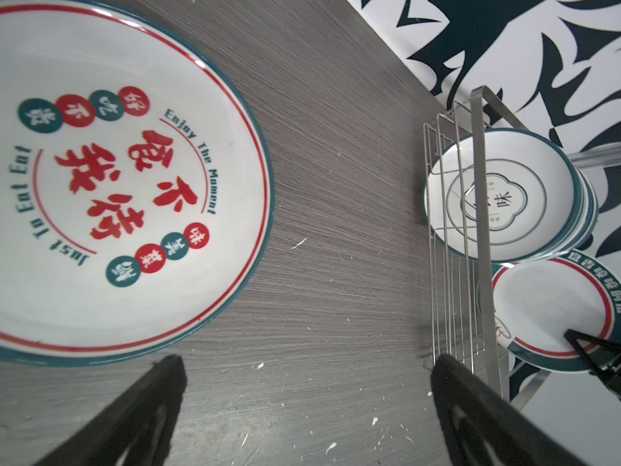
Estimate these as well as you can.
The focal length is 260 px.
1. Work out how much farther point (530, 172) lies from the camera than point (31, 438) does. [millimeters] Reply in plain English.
Along the viewing axis, point (530, 172) lies beyond point (31, 438) by 200 millimetres.
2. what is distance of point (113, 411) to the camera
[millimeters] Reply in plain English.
From the viewpoint of this photo, point (113, 411) is 74 millimetres away.
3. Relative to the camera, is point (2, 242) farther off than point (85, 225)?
No
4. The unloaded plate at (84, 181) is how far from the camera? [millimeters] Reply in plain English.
From the lens, the unloaded plate at (84, 181) is about 158 millimetres away.
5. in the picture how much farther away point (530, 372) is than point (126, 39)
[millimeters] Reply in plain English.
The front-to-back separation from point (126, 39) back to point (530, 372) is 513 millimetres.
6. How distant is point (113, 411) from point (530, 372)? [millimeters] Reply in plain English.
Point (530, 372) and point (113, 411) are 897 millimetres apart.
